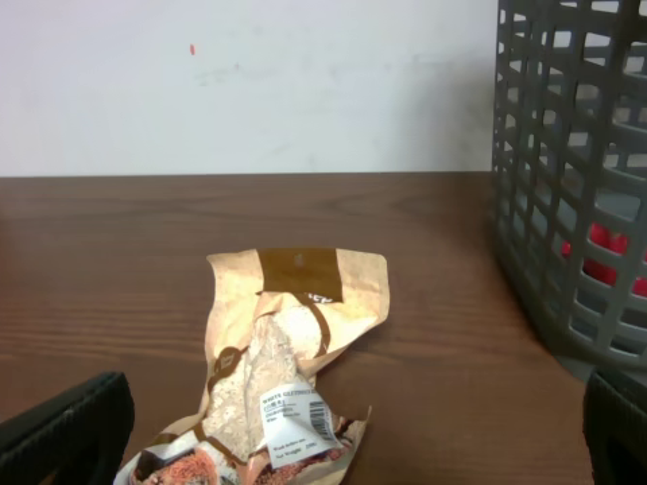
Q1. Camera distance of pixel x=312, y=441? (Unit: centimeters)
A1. ~23.5 centimeters

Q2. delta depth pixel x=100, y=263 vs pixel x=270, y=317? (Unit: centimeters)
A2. ~14.3 centimeters

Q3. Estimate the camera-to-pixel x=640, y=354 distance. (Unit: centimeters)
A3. ~25.7 centimeters

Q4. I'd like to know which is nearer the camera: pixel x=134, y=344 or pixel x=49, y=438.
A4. Pixel x=49, y=438

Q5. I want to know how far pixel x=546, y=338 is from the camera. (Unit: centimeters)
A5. ~31.8 centimeters

